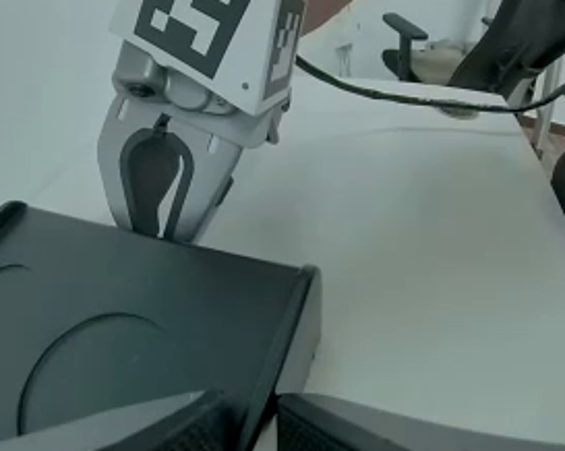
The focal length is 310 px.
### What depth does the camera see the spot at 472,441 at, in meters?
0.064 meters

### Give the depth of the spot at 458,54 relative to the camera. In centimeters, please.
126.9 centimeters

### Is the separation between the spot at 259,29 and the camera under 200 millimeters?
yep

